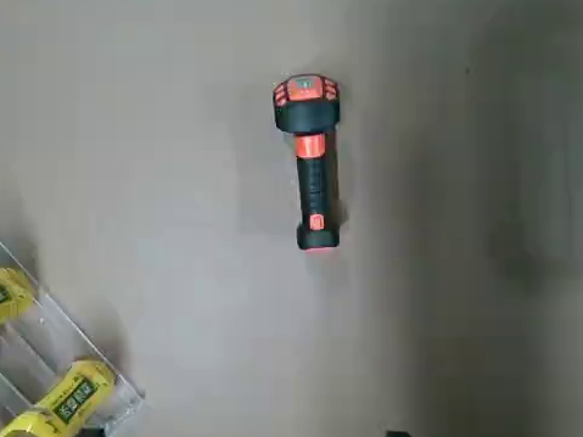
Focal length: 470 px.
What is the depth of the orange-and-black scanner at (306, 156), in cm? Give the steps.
Physical size ≈ 18.5 cm
Edge pixels: (306, 74), (306, 250)
Apparent size = 250 − 74 = 176 px
Distance from the camera = focal length × physical size ÷ apparent size = 470 × 18.5 ÷ 176 = 49.4 cm
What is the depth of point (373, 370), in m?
0.625
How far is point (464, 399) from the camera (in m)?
0.631
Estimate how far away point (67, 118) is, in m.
0.564
